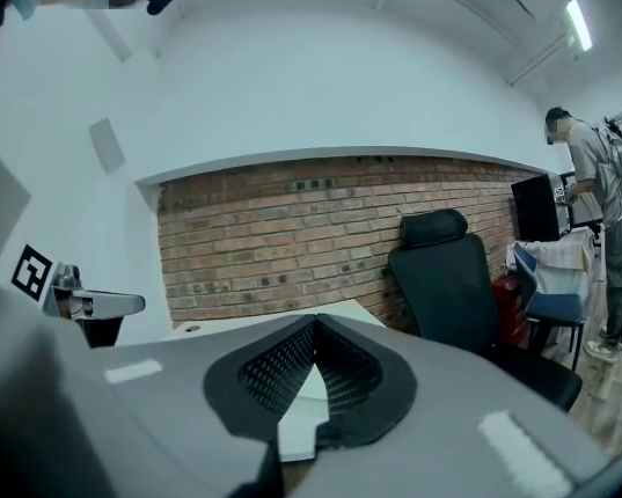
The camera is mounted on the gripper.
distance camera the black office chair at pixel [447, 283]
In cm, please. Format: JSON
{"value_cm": 64.2}
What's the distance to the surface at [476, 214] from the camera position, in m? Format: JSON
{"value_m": 0.889}
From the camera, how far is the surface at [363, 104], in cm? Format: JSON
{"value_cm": 64.8}
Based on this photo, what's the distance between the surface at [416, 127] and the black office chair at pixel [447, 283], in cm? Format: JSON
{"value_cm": 77.4}
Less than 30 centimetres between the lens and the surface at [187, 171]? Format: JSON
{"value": false}
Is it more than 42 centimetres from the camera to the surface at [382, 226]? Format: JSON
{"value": true}
